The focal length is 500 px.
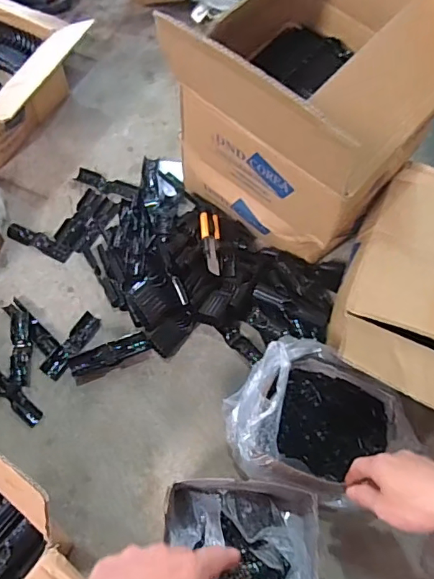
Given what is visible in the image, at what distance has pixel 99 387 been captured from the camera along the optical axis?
2.658 ft

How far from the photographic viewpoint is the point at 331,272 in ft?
2.989

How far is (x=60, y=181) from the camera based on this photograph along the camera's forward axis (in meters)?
1.019

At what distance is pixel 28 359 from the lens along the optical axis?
825 millimetres

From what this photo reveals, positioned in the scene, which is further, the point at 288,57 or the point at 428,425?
the point at 288,57

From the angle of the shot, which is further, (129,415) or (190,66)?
(129,415)

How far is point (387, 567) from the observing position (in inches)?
27.27

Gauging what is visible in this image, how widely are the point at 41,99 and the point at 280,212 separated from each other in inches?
22.07

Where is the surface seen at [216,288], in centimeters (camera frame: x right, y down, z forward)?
(-0.2, 0.2, 83.5)

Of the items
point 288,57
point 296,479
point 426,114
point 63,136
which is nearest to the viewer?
point 296,479

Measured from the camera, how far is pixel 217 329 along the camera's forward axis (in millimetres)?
854

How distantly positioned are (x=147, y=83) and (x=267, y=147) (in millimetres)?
529

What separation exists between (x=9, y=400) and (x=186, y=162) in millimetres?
521

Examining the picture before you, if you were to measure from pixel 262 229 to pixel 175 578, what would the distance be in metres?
0.640

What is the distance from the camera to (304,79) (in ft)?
3.003

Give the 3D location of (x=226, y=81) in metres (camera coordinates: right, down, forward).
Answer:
(0.010, -0.257, 0.666)

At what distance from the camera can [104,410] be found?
79.6cm

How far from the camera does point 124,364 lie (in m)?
0.821

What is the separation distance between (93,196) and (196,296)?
1.092 feet

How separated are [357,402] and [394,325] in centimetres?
12.9

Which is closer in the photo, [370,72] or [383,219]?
[370,72]

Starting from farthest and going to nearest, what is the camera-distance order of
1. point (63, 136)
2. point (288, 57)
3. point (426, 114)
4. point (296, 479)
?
point (63, 136)
point (288, 57)
point (426, 114)
point (296, 479)

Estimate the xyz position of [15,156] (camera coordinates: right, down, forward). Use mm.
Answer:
(-415, -269, 1053)
